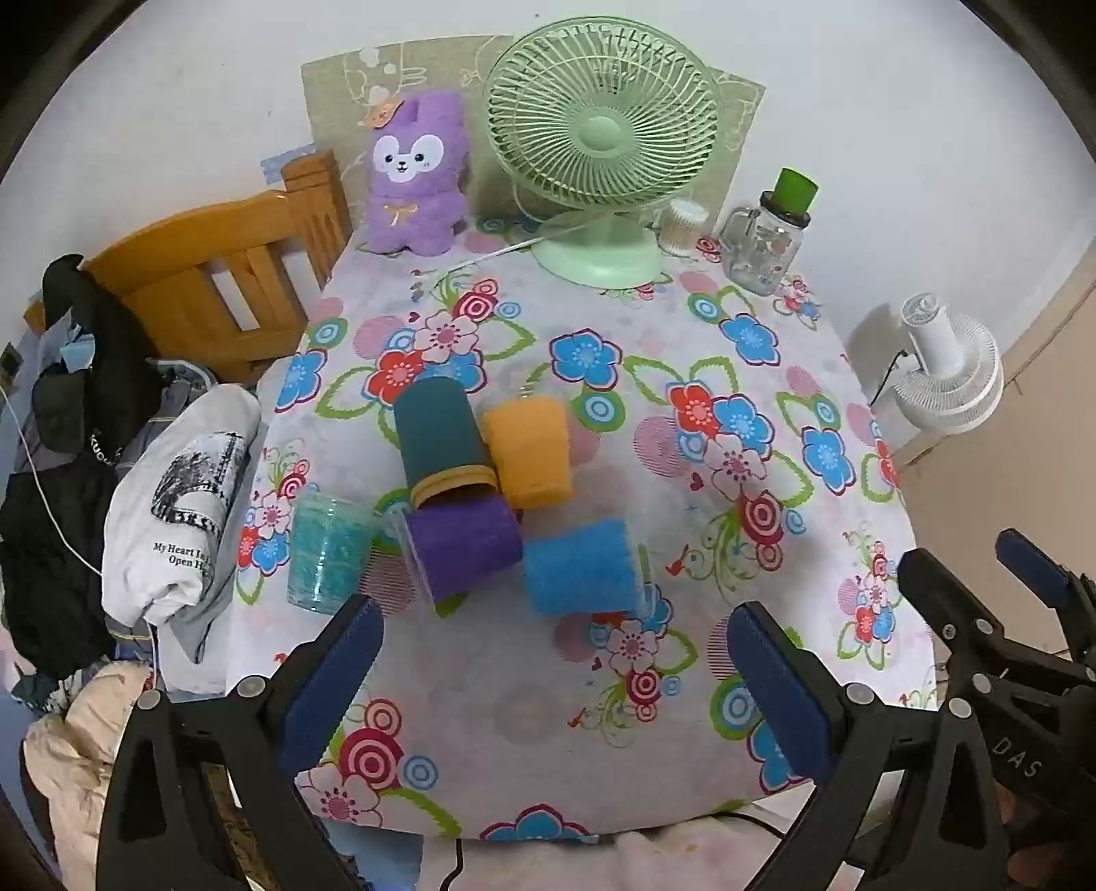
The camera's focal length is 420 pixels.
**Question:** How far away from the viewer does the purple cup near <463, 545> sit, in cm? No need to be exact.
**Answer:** 27 centimeters.

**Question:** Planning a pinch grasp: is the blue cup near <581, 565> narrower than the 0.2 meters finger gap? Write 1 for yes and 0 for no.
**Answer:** 1

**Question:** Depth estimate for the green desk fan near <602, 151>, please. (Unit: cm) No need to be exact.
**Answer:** 28 centimeters.

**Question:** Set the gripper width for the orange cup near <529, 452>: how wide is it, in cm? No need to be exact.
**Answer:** 6 centimeters.

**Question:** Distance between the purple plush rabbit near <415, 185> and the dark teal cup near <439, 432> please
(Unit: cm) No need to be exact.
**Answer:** 34 centimeters.

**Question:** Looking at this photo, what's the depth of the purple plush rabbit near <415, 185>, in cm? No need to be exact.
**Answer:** 40 centimeters.

